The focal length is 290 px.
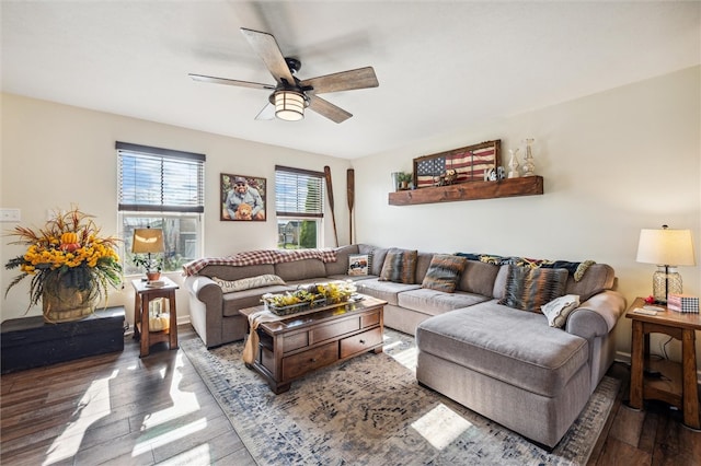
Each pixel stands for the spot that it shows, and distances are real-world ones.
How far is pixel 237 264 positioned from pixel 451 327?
2712 mm

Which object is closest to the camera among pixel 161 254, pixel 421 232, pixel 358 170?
pixel 161 254

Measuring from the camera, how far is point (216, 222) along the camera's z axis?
13.0ft

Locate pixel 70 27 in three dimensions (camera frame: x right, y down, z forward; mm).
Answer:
(-1781, -1307, 1867)

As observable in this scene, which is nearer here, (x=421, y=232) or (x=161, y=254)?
(x=161, y=254)

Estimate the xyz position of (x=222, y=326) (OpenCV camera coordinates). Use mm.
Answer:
(-1306, 958, 3002)

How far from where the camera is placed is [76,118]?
3.08 m

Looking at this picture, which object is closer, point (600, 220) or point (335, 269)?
point (600, 220)

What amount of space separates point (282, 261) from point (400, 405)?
2.65m

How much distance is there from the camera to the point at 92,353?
2752 millimetres

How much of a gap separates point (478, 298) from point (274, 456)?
238 centimetres

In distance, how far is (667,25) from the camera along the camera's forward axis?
6.07 feet

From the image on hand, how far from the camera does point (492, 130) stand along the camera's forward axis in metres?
3.50

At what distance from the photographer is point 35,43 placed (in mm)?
2012

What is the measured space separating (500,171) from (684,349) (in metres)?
2.08

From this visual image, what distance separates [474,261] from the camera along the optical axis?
3475mm

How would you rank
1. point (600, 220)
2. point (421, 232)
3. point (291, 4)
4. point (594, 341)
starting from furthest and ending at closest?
point (421, 232)
point (600, 220)
point (594, 341)
point (291, 4)

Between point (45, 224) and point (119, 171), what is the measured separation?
86 cm

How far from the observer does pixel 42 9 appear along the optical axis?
1.70 metres

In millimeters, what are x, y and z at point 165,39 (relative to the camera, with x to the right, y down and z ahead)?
(-1242, -1301, 1974)

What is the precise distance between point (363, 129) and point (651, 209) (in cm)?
296

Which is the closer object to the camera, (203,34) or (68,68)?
(203,34)

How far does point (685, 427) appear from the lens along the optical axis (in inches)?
70.8
